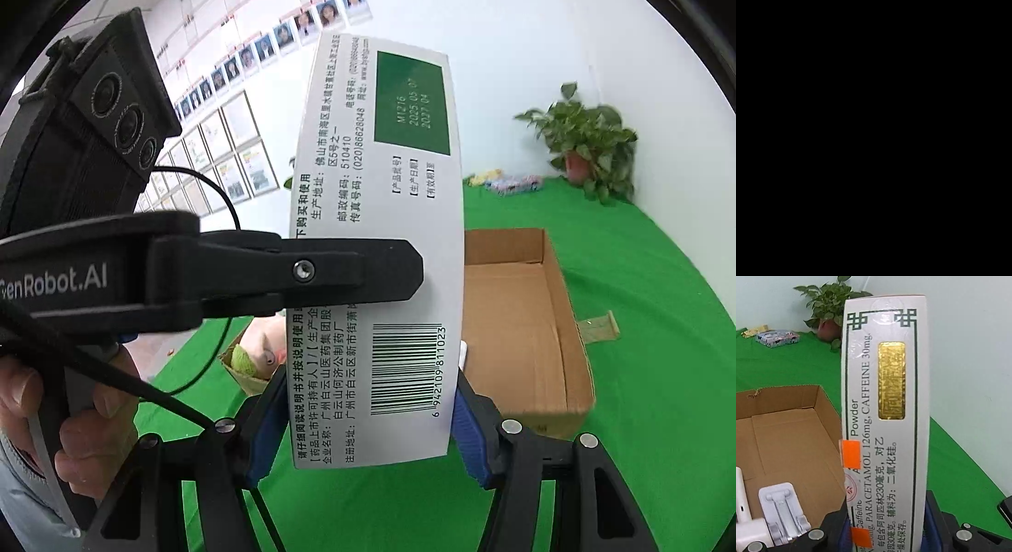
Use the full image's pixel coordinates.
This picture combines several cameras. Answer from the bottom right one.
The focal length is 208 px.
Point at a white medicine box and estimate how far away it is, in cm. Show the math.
Location: (885, 423)
Edge pixels: (843, 449), (928, 449)
Apparent size = 928 - 843 = 85 px
Actual size ~ 3.4 cm
Depth = focal length * actual size / apparent size = 208 * 3.4 / 85 = 8.3 cm
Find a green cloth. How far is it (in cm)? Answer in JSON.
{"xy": [753, 365], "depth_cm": 57.4}
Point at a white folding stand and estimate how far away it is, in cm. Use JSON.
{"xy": [784, 510], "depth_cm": 28.8}
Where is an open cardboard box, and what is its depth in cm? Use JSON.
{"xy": [787, 409], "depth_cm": 47.2}
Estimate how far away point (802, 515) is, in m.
0.30
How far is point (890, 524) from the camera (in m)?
0.09
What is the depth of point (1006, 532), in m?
0.48
